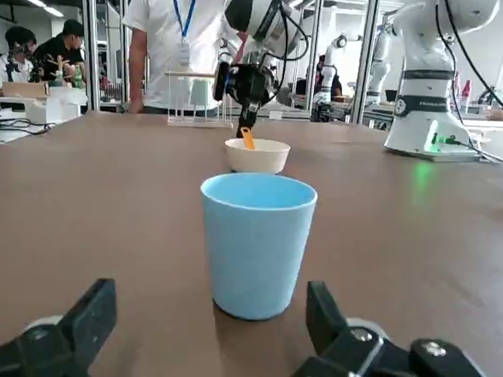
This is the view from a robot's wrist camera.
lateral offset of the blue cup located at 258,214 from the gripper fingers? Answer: right: 0.023 m
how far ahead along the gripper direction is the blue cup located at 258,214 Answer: around 0.032 m
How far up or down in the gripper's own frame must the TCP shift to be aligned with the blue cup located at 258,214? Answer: up: 0.026 m
